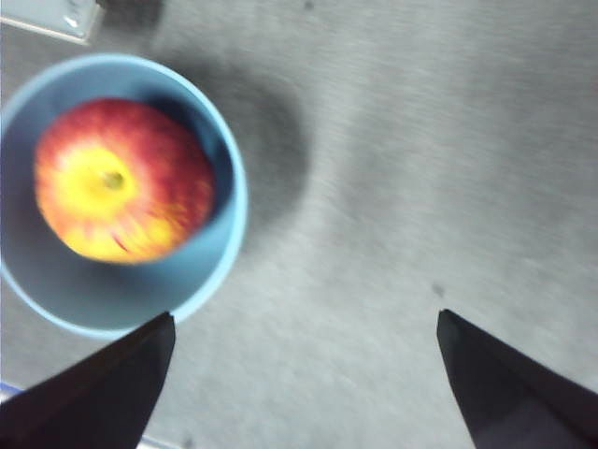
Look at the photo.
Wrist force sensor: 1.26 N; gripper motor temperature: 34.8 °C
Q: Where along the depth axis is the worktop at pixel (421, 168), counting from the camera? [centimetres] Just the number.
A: 22.5
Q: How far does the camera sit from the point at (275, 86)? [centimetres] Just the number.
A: 23.2
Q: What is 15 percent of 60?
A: It's 9.
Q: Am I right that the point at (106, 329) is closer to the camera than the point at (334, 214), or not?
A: yep
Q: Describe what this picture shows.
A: A red and yellow apple sits in a blue-grey bowl on a mottled grey surface, with two dark gripper fingers at the bottom of the view.
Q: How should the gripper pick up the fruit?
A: Lower the open fingers around it and close gently, taking care not to hit the rim of the bowl.
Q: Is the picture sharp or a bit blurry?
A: It's a bit blurry, with soft edges throughout.
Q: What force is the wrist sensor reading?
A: 1.26 N
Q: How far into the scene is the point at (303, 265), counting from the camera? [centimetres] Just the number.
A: 23.1
